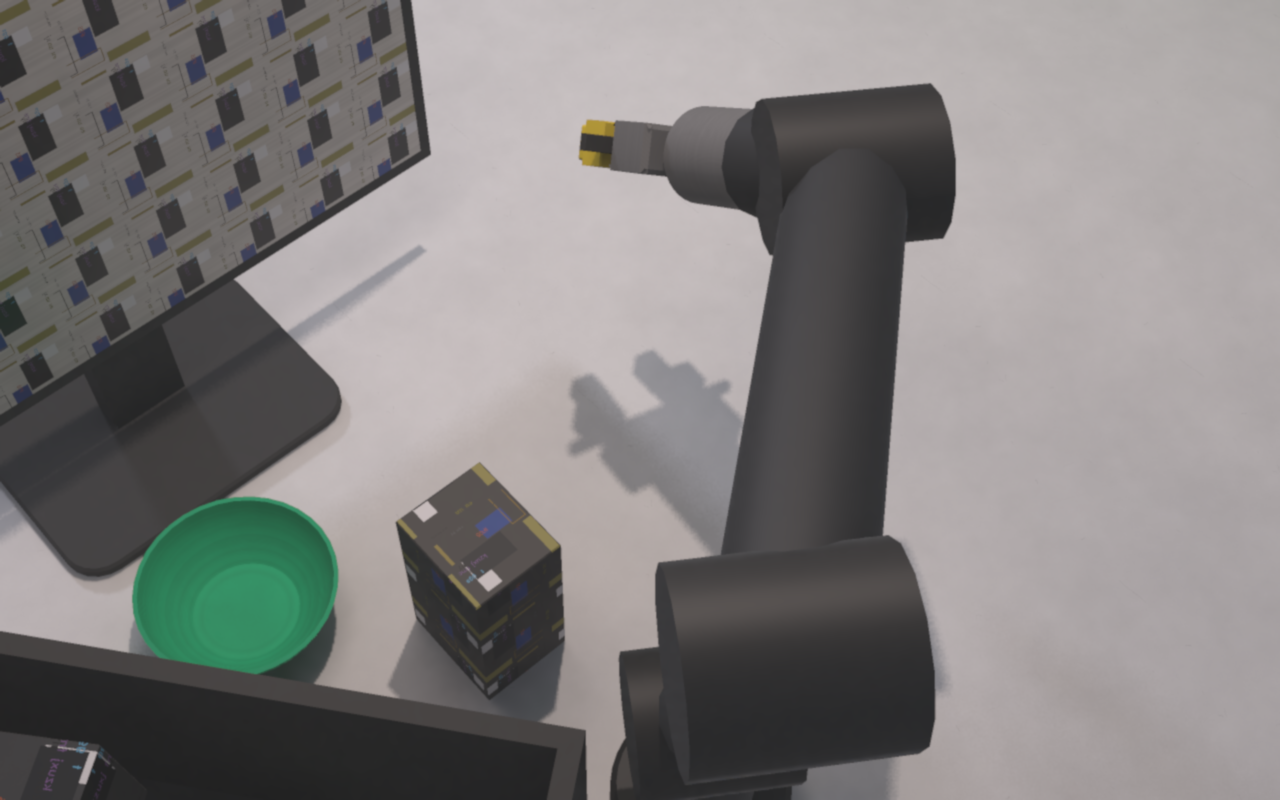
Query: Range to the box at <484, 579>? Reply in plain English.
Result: The distance from the camera to the box at <484, 579> comes out to 0.94 m.
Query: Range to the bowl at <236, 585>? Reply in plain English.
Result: The distance from the camera to the bowl at <236, 585> comes out to 1.07 m.
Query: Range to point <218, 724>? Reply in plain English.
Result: The distance from the camera to point <218, 724> comes out to 0.90 m.
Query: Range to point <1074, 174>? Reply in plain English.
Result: The distance from the camera to point <1074, 174> comes out to 1.30 m.
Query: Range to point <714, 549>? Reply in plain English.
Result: The distance from the camera to point <714, 549> comes out to 1.10 m.
